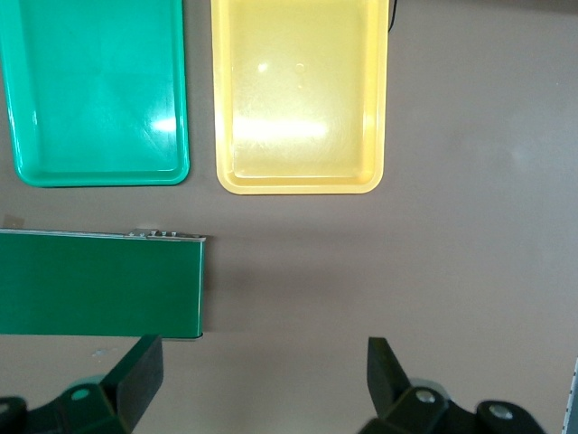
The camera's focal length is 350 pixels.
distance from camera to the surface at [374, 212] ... 0.596 metres.
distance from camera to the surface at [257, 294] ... 0.597 metres.
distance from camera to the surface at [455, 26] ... 0.563 metres.
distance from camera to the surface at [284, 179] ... 0.570 metres.
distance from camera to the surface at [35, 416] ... 0.104 metres.
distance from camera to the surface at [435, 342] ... 0.643 metres.
